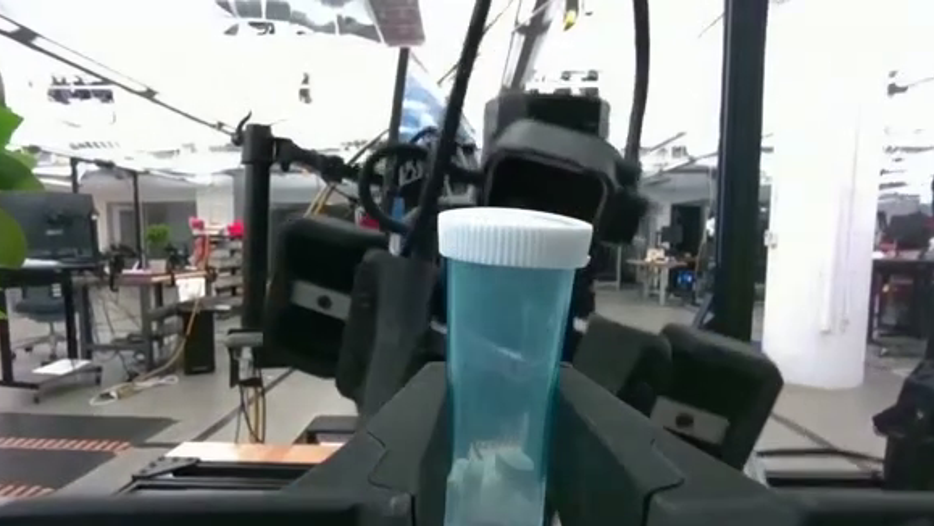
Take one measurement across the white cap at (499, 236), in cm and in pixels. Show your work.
Physical span ~ 2.5 cm
Edge pixels: (439, 232), (588, 243)
Span in the image = sqrt((588 - 439)**2 + (243 - 232)**2) = 149 px
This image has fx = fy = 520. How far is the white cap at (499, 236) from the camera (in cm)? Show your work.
Depth = focal length * physical span / span in the image = 520 * 2.5 / 149 = 8.7 cm
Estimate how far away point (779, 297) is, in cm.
375.4
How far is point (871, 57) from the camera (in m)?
3.31
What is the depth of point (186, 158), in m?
4.73
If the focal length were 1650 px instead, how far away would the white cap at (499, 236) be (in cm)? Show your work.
Depth = focal length * physical span / span in the image = 1650 * 2.5 / 149 = 27.7 cm
